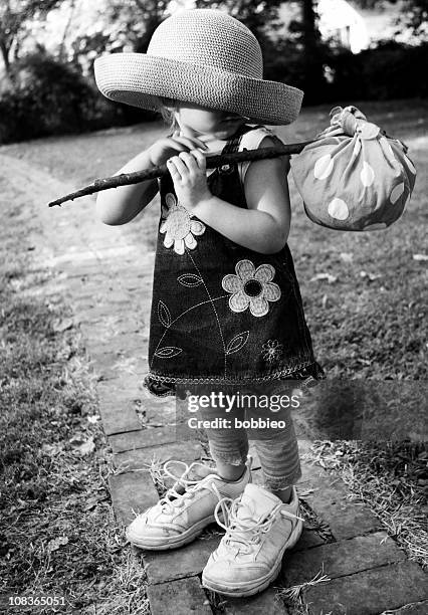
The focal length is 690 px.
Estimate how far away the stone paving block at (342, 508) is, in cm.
183.1
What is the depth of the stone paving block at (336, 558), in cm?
165.3
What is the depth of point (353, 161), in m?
1.369
